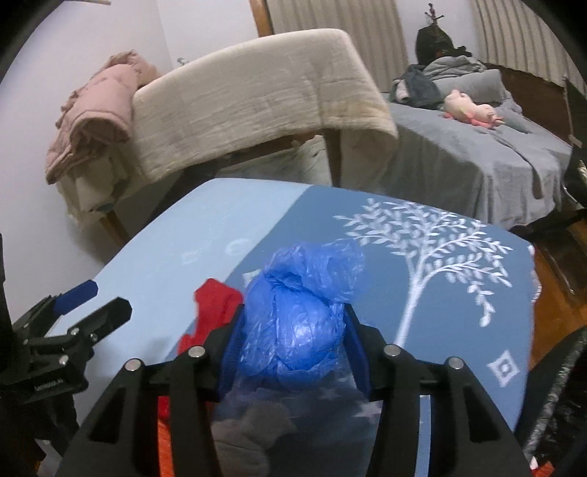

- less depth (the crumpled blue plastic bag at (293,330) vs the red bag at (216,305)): the crumpled blue plastic bag
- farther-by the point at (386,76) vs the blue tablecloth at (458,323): 1670 millimetres
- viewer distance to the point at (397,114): 866 millimetres
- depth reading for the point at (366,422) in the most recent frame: 106 millimetres
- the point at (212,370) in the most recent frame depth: 68 millimetres
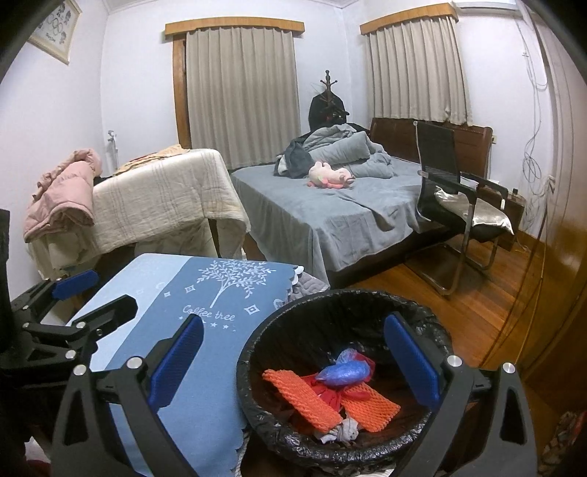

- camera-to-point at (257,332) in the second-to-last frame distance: 96 millimetres
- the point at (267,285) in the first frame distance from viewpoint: 113 millimetres
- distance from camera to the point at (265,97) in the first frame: 429 millimetres
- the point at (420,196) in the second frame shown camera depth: 1148 millimetres
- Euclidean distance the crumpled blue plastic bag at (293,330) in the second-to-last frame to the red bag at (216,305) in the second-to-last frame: 96 millimetres
